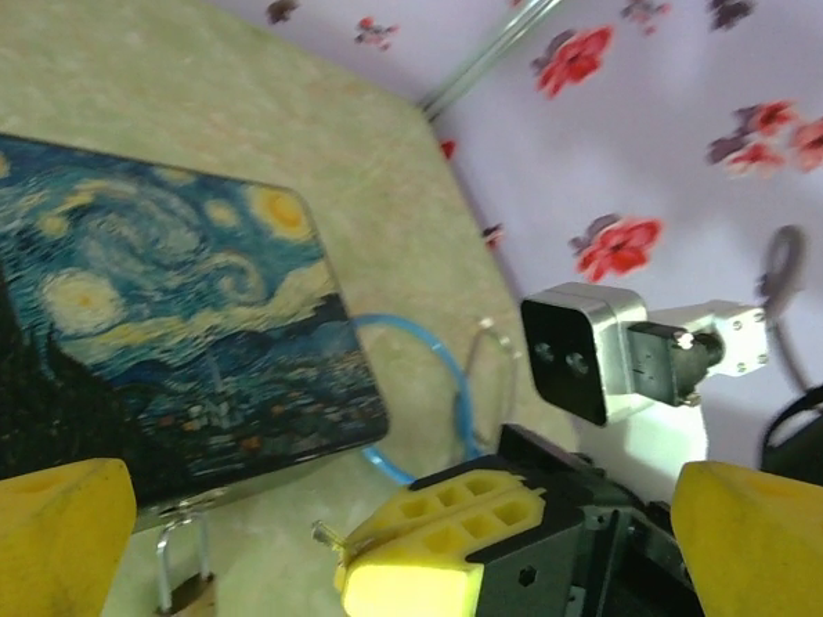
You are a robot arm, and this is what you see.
For the fingertips to be even with the padlock at column 183, row 584, the arm must advance 85 millimeters.
For the arm to point straight at the padlock at column 183, row 584, its up/down shift in the gripper's own frame is 179 millimeters down.
With the gripper as reference, the padlock at column 183, row 584 sits to the left.
